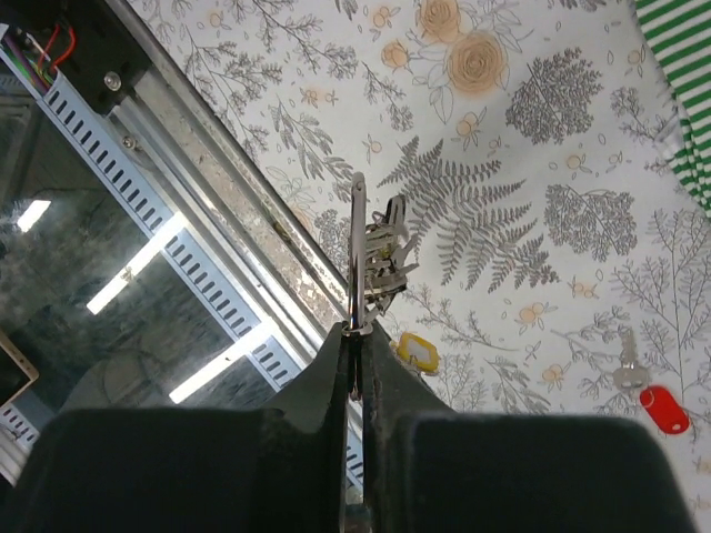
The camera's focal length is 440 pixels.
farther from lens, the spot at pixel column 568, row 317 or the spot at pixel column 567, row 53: The spot at pixel column 568, row 317.
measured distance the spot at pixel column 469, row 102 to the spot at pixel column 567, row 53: 6.9 centimetres.
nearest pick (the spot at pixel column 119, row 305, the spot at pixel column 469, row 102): The spot at pixel column 469, row 102.
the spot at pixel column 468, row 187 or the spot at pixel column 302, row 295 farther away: The spot at pixel column 302, row 295.
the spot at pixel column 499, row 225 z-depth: 33.3 centimetres.
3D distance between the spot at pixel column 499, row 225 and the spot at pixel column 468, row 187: 3.8 centimetres.
